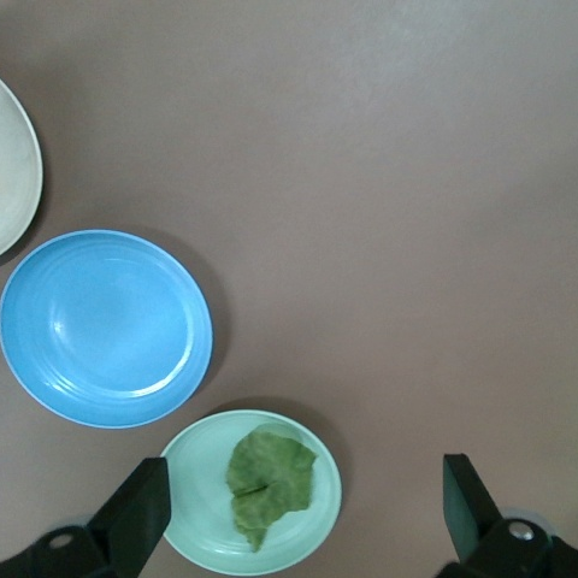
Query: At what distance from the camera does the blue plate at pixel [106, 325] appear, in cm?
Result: 45
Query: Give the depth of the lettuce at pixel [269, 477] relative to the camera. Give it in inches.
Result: 19
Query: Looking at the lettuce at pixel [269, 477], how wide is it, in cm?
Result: 10
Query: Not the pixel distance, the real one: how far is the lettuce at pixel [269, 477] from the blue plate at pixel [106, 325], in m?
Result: 0.23
